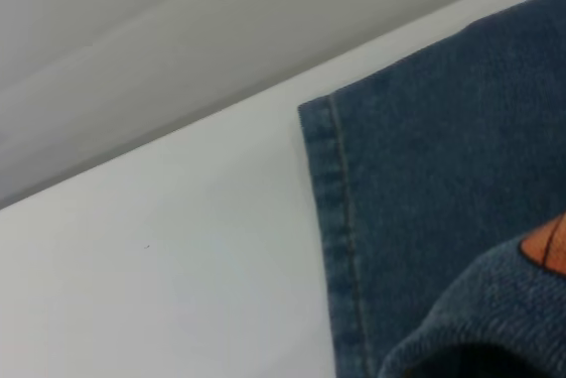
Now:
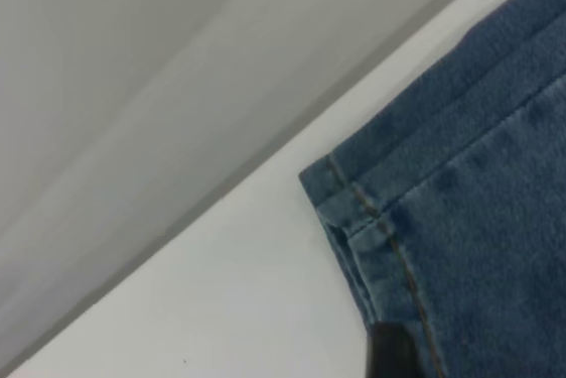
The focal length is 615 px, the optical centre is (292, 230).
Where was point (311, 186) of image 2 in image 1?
[306, 119]
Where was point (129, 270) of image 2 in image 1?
[116, 155]
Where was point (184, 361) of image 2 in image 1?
[153, 244]
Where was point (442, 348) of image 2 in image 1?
[386, 272]
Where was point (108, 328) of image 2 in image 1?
[83, 201]
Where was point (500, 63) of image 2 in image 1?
[490, 54]
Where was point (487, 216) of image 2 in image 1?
[449, 174]
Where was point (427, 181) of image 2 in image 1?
[407, 136]
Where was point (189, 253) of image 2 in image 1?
[179, 152]
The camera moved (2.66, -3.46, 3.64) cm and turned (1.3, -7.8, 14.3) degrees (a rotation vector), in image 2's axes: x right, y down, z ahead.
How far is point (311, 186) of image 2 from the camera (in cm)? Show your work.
Same point in image 1: (306, 119)
Lens distortion: small
Without the rotation = (306, 119) rotated by (-1.3, 7.8, -14.3) degrees = (363, 122)
Disparity in y = 122 - 186 = -64 px
Pixels from centre = 122 - 230 = -108 px
Depth = (focal length · move down - pixels from centre · move ahead) / disparity = (615 · (-3.46) - (-108) · 3.64) / (-64) = (-2127.9 - (-393.12)) / (-64) = -1734.78 / (-64) = 27.1 cm
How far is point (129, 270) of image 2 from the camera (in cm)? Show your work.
Same point in image 1: (116, 155)
Lens distortion: small
Without the rotation = (116, 155) rotated by (-1.3, 7.8, -14.3) degrees = (192, 205)
Disparity in y = 205 - 270 = -65 px
Pixels from centre = 205 - 230 = -25 px
Depth = (focal length · move down - pixels from centre · move ahead) / disparity = (615 · (-3.46) - (-25) · 3.64) / (-65) = (-2127.9 - (-91)) / (-65) = -2036.9 / (-65) = 31.3 cm
